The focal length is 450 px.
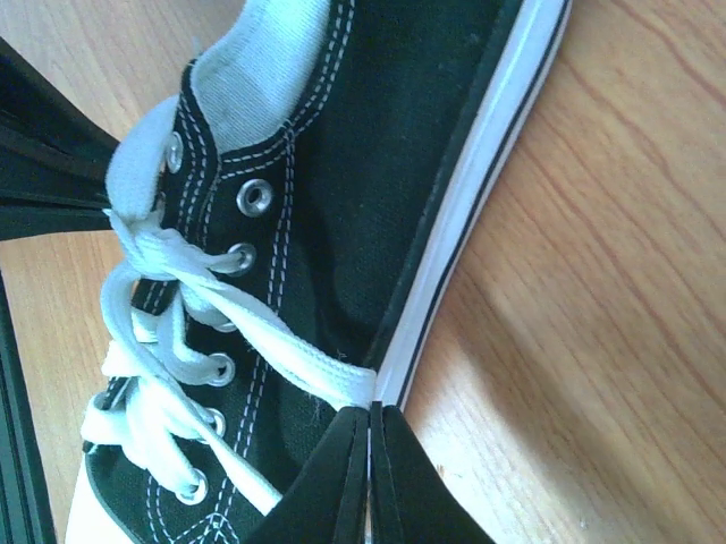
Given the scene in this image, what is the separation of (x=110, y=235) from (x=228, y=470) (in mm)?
158

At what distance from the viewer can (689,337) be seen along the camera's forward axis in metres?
0.09

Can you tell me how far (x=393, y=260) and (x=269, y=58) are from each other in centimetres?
5.9

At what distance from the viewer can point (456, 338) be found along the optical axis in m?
0.12

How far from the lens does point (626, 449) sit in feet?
0.32

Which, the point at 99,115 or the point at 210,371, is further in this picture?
the point at 99,115

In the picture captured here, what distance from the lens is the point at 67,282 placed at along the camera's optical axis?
9.59 inches

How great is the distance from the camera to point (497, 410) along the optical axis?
0.11 metres

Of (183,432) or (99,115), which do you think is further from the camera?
(99,115)

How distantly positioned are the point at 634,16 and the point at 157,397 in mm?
148

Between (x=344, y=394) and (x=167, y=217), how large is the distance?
0.193ft

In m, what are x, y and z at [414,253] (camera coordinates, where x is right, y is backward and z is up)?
(0.011, -0.098, 0.004)

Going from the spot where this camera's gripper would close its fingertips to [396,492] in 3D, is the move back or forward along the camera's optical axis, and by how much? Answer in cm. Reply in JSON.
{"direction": "back", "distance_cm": 3.9}

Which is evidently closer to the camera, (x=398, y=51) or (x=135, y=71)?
(x=398, y=51)

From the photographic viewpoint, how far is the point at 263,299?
0.11 metres

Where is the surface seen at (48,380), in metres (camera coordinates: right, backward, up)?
(-0.180, -0.250, -0.062)

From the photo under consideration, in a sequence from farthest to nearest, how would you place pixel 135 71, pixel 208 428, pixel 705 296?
1. pixel 135 71
2. pixel 208 428
3. pixel 705 296

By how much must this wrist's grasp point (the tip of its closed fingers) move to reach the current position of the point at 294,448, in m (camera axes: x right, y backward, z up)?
(-0.019, -0.017, -0.011)

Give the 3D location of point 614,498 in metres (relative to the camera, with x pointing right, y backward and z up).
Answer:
(0.055, -0.097, -0.050)

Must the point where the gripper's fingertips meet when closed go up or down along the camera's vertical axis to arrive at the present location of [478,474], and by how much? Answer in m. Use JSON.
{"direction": "down", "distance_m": 0.019}

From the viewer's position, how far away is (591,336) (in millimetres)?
102

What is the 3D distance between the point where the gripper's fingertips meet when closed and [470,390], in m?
0.03

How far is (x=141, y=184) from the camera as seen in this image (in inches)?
3.97

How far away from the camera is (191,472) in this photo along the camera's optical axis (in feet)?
0.39

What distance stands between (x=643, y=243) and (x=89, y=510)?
0.560 ft

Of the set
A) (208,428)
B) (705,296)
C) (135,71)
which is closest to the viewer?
(705,296)

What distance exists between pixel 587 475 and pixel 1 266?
357 millimetres
